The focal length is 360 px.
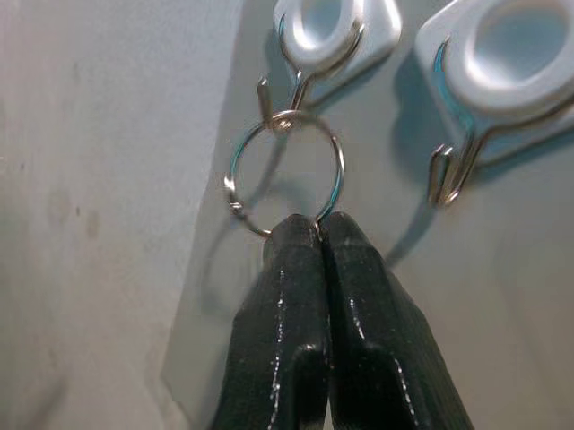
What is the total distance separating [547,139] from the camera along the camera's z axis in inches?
3.33

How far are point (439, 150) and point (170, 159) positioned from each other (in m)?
0.156

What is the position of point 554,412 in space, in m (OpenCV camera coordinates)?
(0.059, 0.045, 0.081)

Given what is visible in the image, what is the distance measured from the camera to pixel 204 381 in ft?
0.599

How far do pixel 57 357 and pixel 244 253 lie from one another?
0.356 metres

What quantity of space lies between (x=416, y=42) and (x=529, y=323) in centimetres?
7.7

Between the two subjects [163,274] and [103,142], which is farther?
[103,142]

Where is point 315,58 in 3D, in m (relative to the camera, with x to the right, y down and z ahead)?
(0.010, -0.051, 0.123)

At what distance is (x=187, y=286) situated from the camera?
195mm

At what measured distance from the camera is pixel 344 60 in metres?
0.115

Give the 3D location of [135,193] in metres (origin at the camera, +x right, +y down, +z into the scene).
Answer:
(-0.100, -0.012, 0.245)

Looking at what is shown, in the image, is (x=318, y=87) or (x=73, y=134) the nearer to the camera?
(x=318, y=87)

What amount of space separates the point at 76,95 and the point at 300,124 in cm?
29.6

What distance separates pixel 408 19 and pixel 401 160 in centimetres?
4.0

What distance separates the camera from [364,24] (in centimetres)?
11.1

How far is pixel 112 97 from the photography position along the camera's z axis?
0.905 ft

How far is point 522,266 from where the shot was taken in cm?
8.8

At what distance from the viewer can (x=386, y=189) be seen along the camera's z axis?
11.0 centimetres

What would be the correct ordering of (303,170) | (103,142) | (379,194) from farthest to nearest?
1. (103,142)
2. (303,170)
3. (379,194)

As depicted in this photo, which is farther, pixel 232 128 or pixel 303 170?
pixel 232 128

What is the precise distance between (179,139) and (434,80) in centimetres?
14.5

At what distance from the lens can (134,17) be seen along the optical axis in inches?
9.75

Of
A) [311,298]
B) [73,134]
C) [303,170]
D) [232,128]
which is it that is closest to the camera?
[311,298]
